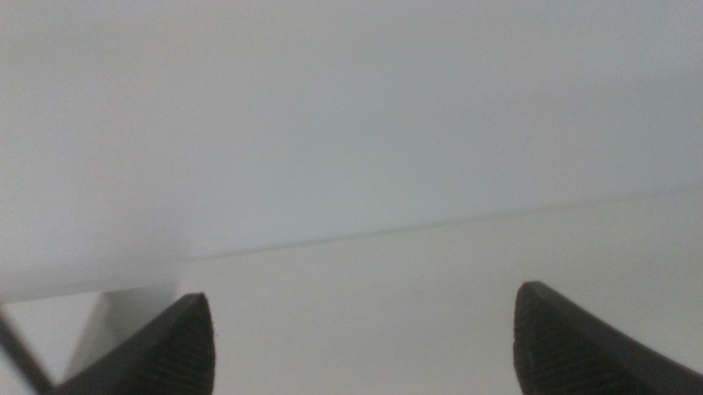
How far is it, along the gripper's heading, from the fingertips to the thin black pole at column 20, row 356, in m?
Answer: 0.250 m
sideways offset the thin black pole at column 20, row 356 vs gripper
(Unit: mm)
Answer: Left 289 mm
